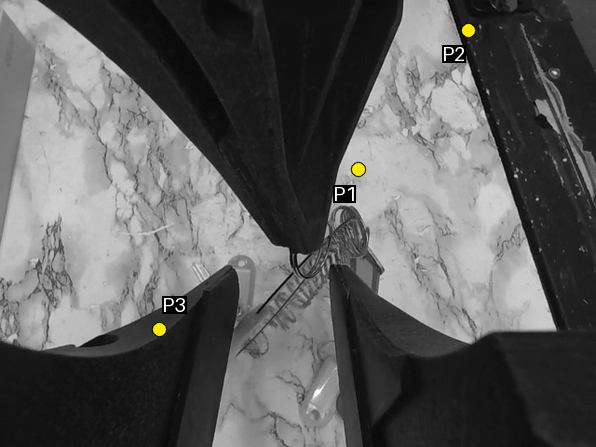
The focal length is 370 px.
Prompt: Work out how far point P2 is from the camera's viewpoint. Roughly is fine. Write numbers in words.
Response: Thirty-eight centimetres

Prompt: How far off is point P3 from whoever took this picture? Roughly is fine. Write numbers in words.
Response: Eight centimetres

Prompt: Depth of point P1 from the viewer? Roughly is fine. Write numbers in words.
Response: Thirty-one centimetres

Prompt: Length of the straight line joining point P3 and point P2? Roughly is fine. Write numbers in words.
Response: Forty-three centimetres

